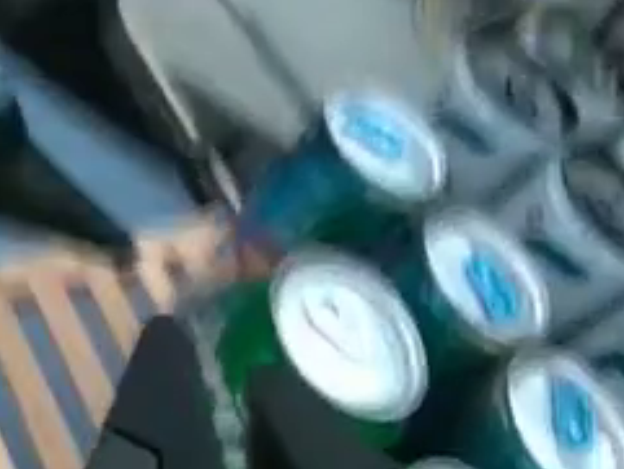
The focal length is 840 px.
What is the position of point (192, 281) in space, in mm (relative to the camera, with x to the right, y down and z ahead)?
(-55, 21, 380)

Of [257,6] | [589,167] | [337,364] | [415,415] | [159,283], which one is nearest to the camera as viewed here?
[337,364]

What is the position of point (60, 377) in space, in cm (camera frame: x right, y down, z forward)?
(-10.5, 6.0, 33.9)

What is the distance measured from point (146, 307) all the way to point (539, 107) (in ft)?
0.617

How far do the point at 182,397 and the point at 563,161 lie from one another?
0.863 ft

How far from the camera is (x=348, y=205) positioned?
0.991ft

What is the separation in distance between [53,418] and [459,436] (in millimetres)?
155

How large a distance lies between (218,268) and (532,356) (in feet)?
0.437

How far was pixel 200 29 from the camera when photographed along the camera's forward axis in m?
2.228

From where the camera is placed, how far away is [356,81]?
249.6 centimetres

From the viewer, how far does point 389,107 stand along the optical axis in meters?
0.327

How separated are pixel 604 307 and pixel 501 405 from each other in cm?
7.5

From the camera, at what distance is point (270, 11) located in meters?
2.472

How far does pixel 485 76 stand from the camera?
1.108 ft

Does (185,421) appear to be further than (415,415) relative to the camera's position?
No

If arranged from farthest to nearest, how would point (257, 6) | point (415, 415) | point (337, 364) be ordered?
1. point (257, 6)
2. point (415, 415)
3. point (337, 364)

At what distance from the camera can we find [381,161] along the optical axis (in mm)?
304

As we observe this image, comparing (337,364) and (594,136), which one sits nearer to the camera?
(337,364)

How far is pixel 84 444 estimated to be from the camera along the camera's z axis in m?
0.332

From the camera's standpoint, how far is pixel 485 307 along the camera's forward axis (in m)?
0.285

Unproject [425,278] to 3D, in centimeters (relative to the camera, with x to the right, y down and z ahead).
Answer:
(3.6, 1.4, 28.2)

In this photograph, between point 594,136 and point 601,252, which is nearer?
point 601,252
